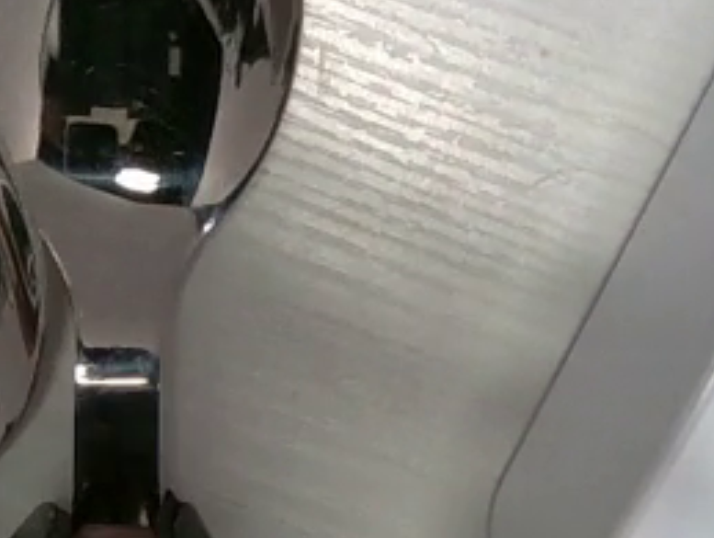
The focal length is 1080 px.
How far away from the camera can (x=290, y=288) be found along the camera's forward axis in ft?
0.47

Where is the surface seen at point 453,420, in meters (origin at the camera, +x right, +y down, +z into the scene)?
(0.013, 0.021, 0.149)

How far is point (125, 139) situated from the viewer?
12.5 centimetres

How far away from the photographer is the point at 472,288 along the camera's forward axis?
0.484 feet

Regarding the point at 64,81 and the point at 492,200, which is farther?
the point at 492,200

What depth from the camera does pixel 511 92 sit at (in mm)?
146

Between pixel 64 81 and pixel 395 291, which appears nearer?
pixel 64 81

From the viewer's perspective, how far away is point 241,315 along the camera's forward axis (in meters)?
0.14

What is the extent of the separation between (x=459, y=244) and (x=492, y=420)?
24 millimetres

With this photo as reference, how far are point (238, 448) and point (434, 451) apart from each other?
2.7cm

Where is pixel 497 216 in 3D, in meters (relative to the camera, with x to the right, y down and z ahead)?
(0.018, -0.006, 0.147)

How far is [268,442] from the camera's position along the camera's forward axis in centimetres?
14.5

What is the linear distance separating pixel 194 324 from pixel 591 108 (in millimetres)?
57

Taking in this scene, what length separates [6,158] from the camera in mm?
123

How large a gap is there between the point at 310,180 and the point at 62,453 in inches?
1.93

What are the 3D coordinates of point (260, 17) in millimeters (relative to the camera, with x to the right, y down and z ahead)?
(-11, -28, 127)

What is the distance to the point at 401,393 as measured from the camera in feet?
0.48

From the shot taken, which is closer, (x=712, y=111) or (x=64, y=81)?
(x=64, y=81)

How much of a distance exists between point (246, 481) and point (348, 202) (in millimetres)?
39

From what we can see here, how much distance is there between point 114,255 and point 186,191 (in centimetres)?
1.1

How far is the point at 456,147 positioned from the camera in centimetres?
14.6
